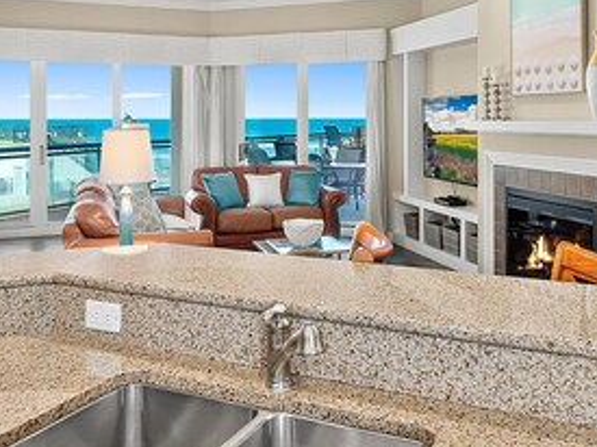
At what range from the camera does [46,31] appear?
7.38m

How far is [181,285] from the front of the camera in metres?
1.69

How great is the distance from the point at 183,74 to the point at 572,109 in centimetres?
532

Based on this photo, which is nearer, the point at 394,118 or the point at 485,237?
the point at 485,237

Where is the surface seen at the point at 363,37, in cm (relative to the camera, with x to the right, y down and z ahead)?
(73, -207, 695)

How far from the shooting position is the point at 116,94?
7896 millimetres

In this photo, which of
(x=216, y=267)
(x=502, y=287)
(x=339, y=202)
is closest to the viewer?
(x=502, y=287)

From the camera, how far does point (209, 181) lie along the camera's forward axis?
6925 millimetres

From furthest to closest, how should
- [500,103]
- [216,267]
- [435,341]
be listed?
[500,103]
[216,267]
[435,341]

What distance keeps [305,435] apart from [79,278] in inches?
30.5

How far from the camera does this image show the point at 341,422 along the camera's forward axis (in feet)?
4.36

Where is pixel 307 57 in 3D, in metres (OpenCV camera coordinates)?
(0.11, -1.92, 7.27)

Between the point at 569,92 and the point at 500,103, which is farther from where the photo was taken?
the point at 500,103

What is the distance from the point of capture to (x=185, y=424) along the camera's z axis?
60.7 inches

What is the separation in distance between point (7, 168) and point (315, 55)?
12.3 feet

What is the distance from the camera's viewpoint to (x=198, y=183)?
6991 millimetres

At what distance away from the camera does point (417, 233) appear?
267 inches

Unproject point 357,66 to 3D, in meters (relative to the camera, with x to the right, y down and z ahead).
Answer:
(0.69, -1.83, 7.31)

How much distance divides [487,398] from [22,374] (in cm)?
101

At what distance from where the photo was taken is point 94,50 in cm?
751

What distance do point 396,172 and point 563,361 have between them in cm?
604

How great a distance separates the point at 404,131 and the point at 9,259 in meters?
5.33

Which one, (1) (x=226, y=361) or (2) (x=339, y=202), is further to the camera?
(2) (x=339, y=202)
